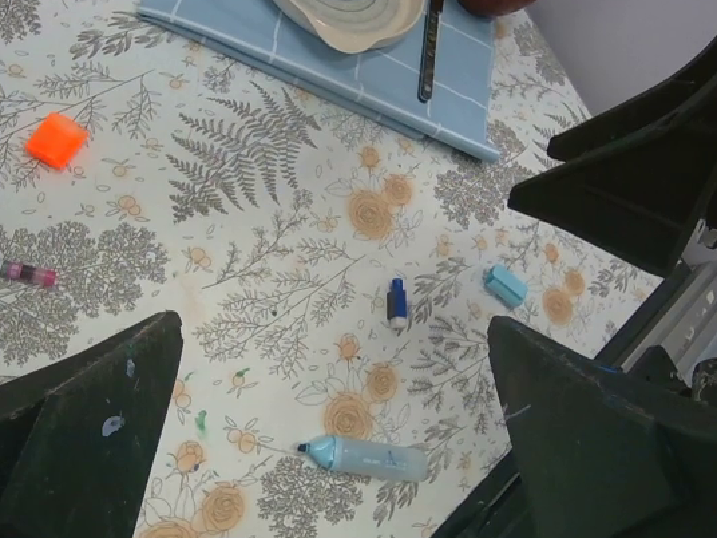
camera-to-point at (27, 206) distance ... 13 in
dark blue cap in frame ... true
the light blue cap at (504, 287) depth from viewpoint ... 19 in
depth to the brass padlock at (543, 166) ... no brass padlock in this image
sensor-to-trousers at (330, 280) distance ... not visible
